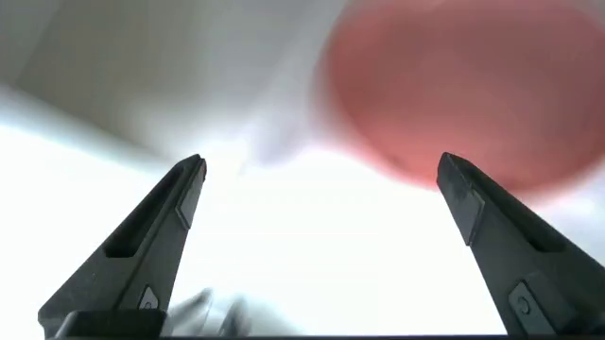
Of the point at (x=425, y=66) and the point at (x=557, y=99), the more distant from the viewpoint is the point at (x=425, y=66).
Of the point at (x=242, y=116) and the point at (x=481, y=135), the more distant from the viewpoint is the point at (x=242, y=116).
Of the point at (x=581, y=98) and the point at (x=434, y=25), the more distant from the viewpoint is the point at (x=434, y=25).
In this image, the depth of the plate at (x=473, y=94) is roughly 19 cm.
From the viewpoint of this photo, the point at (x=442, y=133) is 19 cm away.
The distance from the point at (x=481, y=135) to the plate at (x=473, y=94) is 3 cm.
